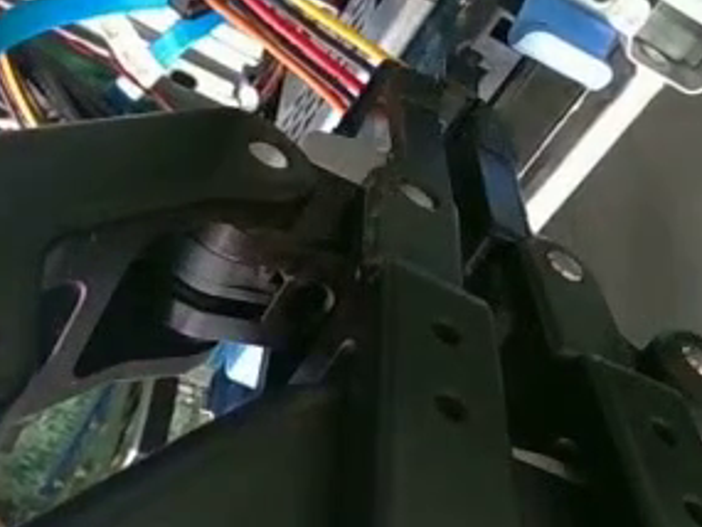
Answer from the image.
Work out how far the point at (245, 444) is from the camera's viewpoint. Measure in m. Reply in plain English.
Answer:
The point at (245, 444) has a depth from the camera of 0.08 m.
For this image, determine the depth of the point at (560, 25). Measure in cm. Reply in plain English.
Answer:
From where the picture was taken, the point at (560, 25) is about 15 cm away.
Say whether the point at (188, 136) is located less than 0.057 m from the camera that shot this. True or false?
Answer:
False.
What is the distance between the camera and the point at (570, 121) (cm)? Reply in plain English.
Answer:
From where the picture was taken, the point at (570, 121) is about 17 cm away.
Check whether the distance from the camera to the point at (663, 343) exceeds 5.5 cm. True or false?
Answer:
True.
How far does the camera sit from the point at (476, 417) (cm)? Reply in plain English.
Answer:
In camera coordinates, the point at (476, 417) has a depth of 8 cm.
